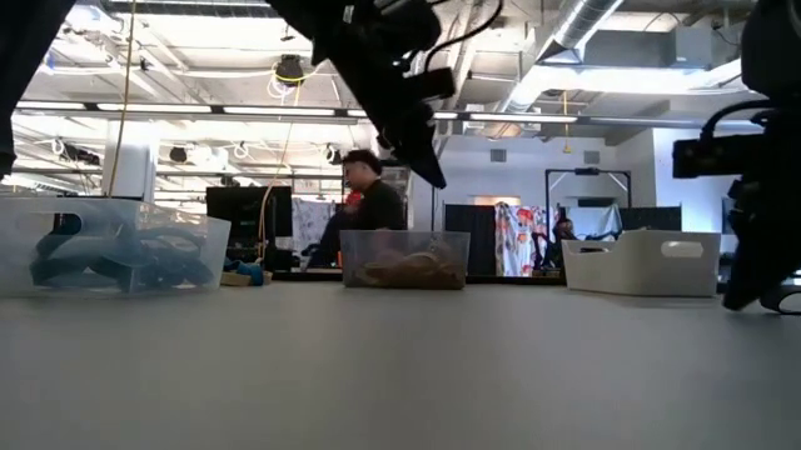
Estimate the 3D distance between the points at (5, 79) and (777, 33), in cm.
62.1
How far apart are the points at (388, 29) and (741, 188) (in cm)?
36.9
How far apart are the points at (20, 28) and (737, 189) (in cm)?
61.3
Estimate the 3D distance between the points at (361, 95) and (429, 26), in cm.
12.0
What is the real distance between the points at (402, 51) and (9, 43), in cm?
38.5
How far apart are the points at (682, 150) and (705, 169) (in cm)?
2.7
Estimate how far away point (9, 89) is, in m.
0.40
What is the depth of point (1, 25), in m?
0.38
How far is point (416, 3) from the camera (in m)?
0.47
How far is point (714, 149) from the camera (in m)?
0.30
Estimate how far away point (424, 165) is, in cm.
47.6
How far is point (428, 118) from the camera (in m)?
0.41
